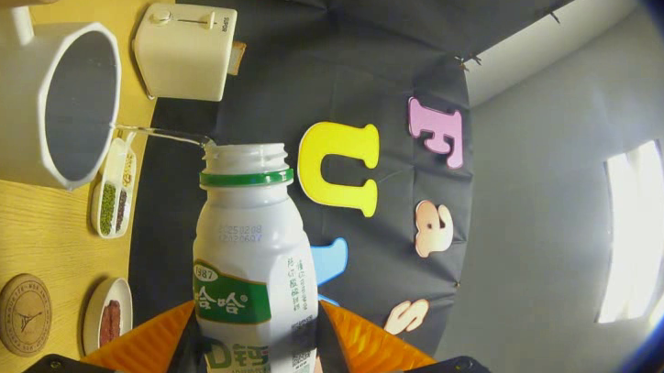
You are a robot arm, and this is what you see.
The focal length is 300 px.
Q: is the point at [157, 187] closer than 20 in to the camera
A: No.
Q: From where this photo was taken, how far away is the point at [461, 173]? In inches, please.
A: 49.7
Q: How far off is the point at [232, 181] from whoever took this picture? In inches, please.
A: 3.9
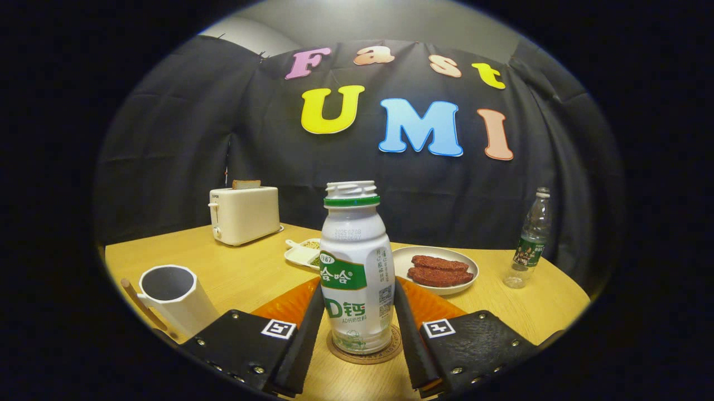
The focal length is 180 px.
Q: is the white juice bottle @ [357, 262] closer than 10 in to the camera
A: Yes.
Q: From where this photo was taken, how far away is the cream toaster @ [244, 214]? In inches, please.
A: 16.4
Q: How far off is the point at [381, 206] from whoever took this picture? In inches, please.
A: 27.6
